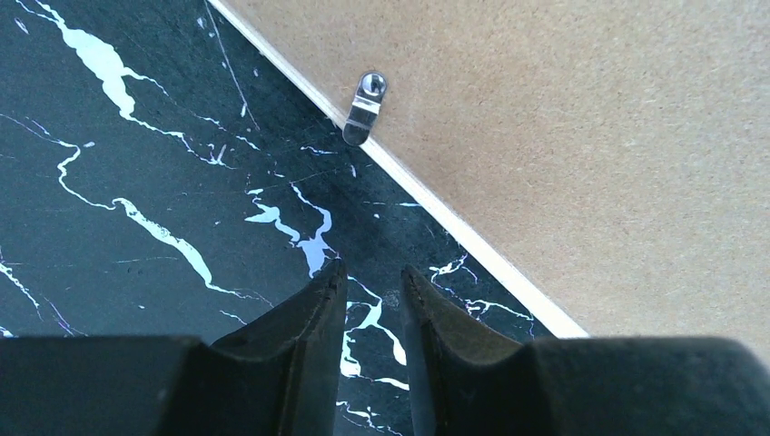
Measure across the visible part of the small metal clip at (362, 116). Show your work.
True size ≈ 2.4 cm
Edge pixels: (353, 144), (377, 72)
Apparent size = sqrt((377 - 353)^2 + (144 - 72)^2) = 76 px
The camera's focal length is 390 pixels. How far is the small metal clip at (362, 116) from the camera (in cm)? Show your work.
Distance from the camera = focal length * true size / apparent size = 390 * 2.4 / 76 = 12.3 cm
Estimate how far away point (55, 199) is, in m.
0.140
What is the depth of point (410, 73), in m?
0.125
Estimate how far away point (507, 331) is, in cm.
20.5
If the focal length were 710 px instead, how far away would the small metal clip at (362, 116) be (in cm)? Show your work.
Distance from the camera = focal length * true size / apparent size = 710 * 2.4 / 76 = 22.4 cm
